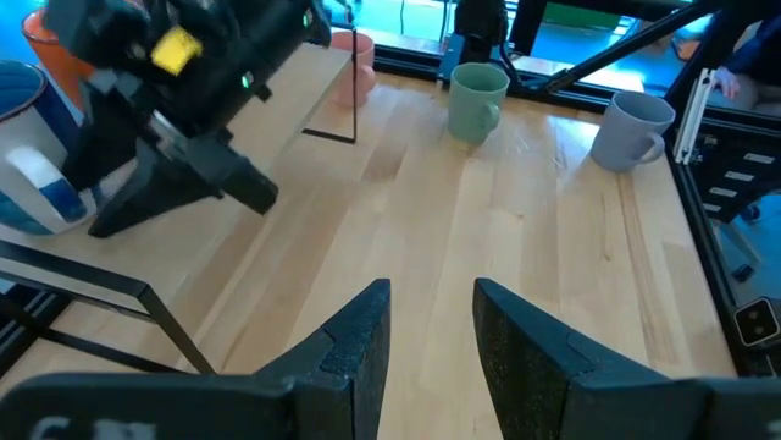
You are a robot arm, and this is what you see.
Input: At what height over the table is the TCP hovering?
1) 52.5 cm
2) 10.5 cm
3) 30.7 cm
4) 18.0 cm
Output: 3
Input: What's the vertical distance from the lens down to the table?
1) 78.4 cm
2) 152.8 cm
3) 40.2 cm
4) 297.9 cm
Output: 3
